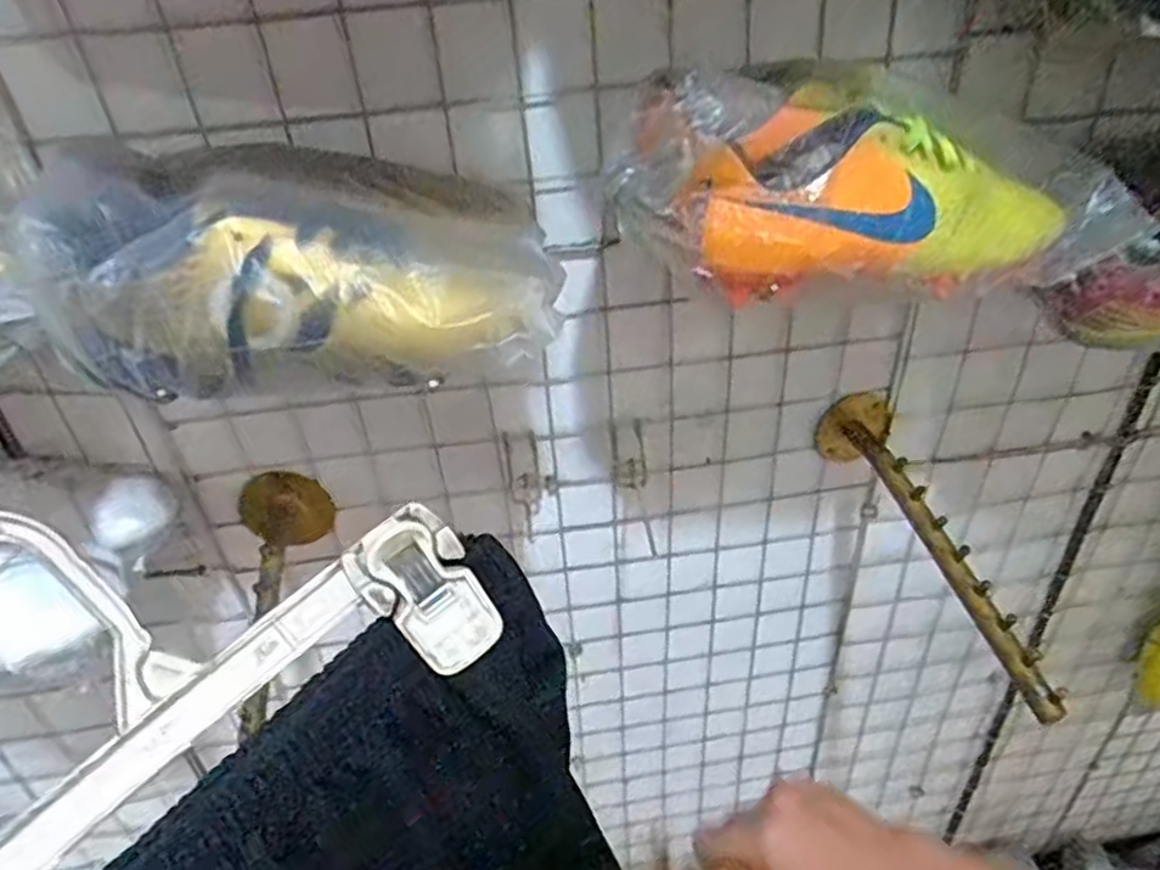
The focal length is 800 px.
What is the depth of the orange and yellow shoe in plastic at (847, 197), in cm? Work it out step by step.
Edges: (608, 218), (1123, 183)
Physical span ≈ 28.0 cm
Span in the image = √((1123 − 608)² + (218 − 183)²) = 516 px
Distance from the camera = focal length × physical span / span in the image = 800 × 28.0 / 516 = 43.4 cm
